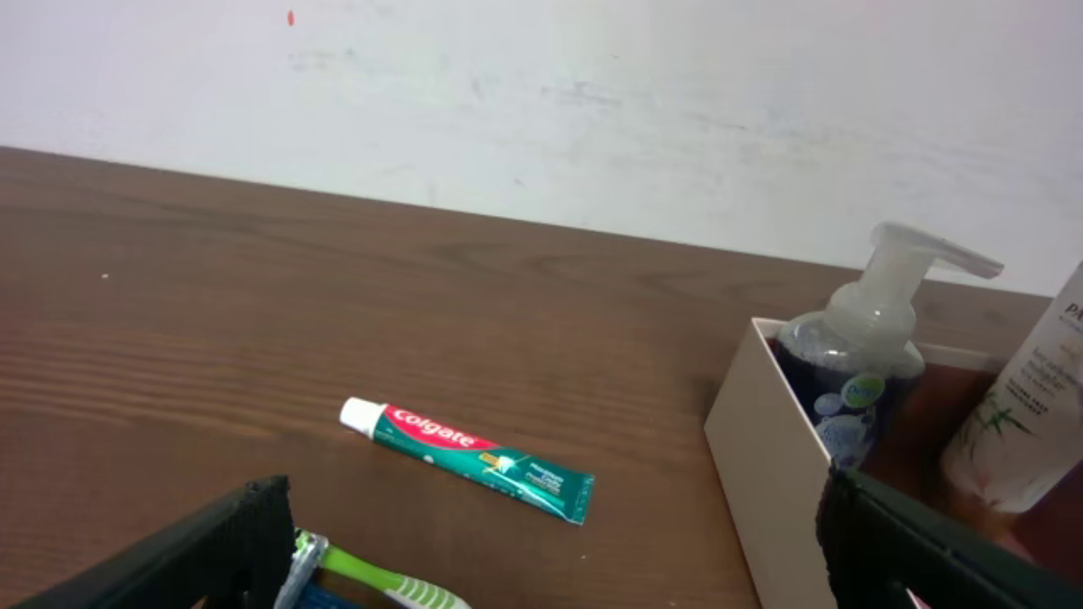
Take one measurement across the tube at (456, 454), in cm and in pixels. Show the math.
Real size ≈ 14.6 cm
Opposite edges: (340, 414), (588, 501)
Size in the image = √((588 - 340)² + (501 - 414)²) = 263 px
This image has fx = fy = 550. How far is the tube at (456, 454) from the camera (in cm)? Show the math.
Distance = focal length × real size / size in the image = 550 × 14.6 / 263 = 30.5 cm
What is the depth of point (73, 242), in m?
0.428
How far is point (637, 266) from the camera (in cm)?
56.9
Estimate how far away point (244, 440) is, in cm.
29.9
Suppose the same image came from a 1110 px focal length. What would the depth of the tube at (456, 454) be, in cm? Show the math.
Distance = focal length × real size / size in the image = 1110 × 14.6 / 263 = 61.6 cm
